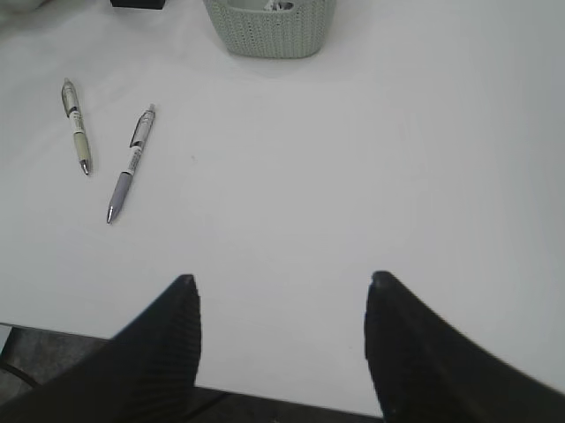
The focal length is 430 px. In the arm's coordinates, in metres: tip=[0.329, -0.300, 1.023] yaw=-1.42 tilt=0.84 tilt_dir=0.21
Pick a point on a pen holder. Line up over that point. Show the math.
Pen holder: pixel (291, 33)
Going straight down, the gripper lands at: (296, 351)
Offset right in the image ~ 0.005 m
Offset up in the image ~ 0.331 m
Image right, in the arm's axes = (cos(yaw), sin(yaw)) = (cos(-1.42), sin(-1.42)) = (0.150, -0.989)
Image up, in the arm's axes = (-sin(yaw), cos(yaw)) = (0.989, 0.150)
Move = offset right * image right + offset up * image up = 0.005 * (0.150, -0.989) + 0.331 * (0.989, 0.150) = (0.328, 0.045) m
New position = tip + move = (0.329, -0.300) + (0.328, 0.045) = (0.657, -0.255) m
Length of the move = sqrt(0.328**2 + 0.045**2) = 0.331 m
Lined up before moving (within 0.02 m)? 0.331 >= 0.02, so no
